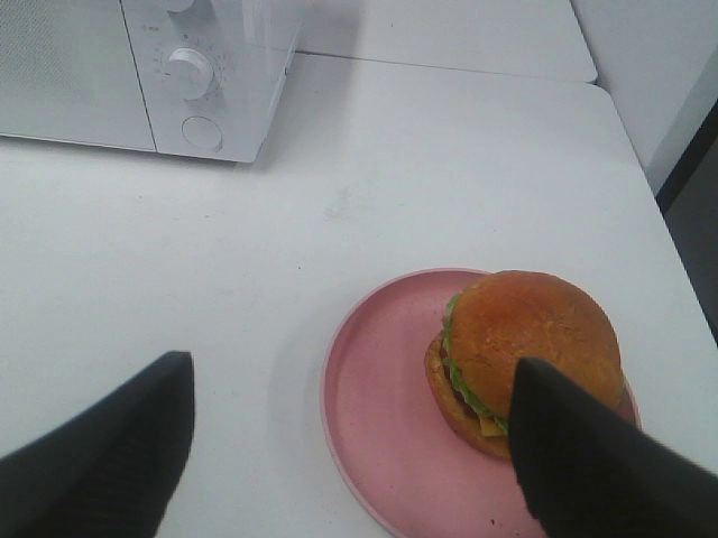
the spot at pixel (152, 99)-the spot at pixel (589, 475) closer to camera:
The spot at pixel (589, 475)
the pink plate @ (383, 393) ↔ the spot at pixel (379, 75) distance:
422 millimetres
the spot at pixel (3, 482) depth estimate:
68 millimetres
